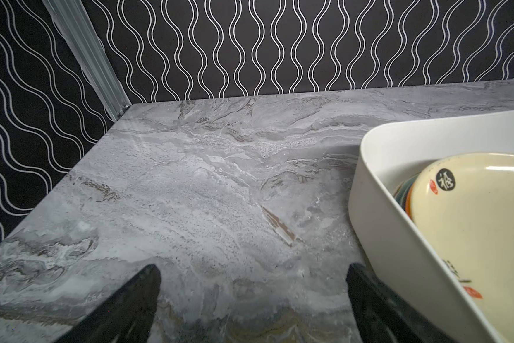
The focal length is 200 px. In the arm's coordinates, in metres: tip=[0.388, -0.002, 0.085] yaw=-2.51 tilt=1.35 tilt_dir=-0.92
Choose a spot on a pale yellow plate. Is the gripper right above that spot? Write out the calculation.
Pale yellow plate: at (476, 192)
Going straight down, the gripper lands at: (262, 325)
Gap right in the picture: about 0.196 m
Gap up in the picture: about 0.076 m
Picture right, in the arm's axes = (cos(yaw), sin(yaw)) = (cos(-2.51), sin(-2.51)) = (-0.807, -0.590)
Picture up, in the arm's axes = (-sin(yaw), cos(yaw)) = (0.590, -0.807)
Move = gap right * picture right + gap up * picture up = 0.196 * (-0.807, -0.590) + 0.076 * (0.590, -0.807) = (-0.113, -0.177) m
New position = tip + move = (0.388, -0.002) + (-0.113, -0.177) = (0.275, -0.179) m
Length of the move = sqrt((-0.113)^2 + (-0.177)^2) = 0.210 m
Lined up (within 0.02 m)? 0.210 >= 0.02, so no
